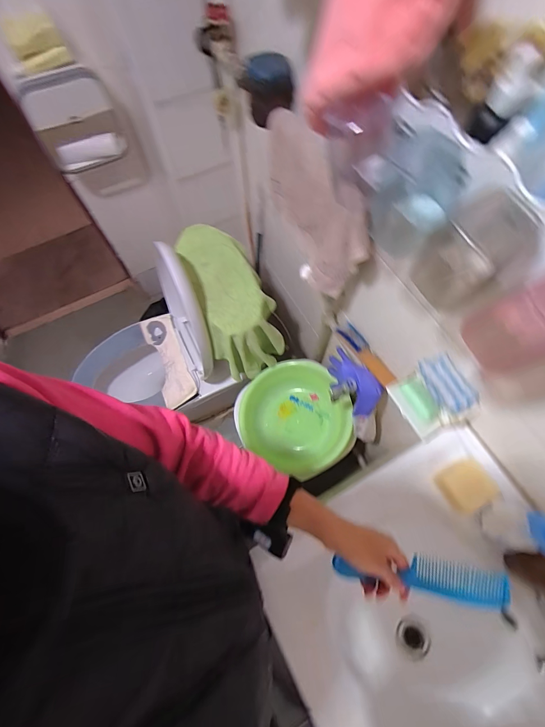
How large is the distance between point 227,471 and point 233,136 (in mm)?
915

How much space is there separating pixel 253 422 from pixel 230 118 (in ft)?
2.871

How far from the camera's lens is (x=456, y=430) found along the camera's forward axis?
2.002 feet

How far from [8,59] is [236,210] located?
0.739 metres

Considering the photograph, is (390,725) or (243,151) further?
(243,151)

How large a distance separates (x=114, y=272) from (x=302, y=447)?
1.486 metres

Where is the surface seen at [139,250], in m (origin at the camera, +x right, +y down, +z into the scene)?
(-0.598, -0.509, 1.441)

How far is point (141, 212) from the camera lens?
1282 mm

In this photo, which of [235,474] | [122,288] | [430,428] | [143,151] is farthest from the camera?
[122,288]

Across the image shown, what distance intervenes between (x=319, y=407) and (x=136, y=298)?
1.232 m

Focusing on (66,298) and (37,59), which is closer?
(37,59)

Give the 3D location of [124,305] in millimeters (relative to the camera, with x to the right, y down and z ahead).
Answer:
(-816, -322, 1772)

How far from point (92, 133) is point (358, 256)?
0.903 m

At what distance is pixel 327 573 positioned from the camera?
53.9 cm

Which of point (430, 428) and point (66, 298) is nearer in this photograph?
point (430, 428)

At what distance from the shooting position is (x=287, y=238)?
107.7cm

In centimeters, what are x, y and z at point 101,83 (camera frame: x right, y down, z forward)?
(-44.1, -71.9, 82.2)

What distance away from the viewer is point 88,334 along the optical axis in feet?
5.857

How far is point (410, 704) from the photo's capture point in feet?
1.938

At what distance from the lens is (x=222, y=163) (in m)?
0.991

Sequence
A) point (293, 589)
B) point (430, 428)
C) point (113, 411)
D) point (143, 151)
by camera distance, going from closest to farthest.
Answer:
point (113, 411), point (293, 589), point (430, 428), point (143, 151)

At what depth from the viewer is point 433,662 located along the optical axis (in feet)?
2.034

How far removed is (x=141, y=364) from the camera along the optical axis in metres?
1.330
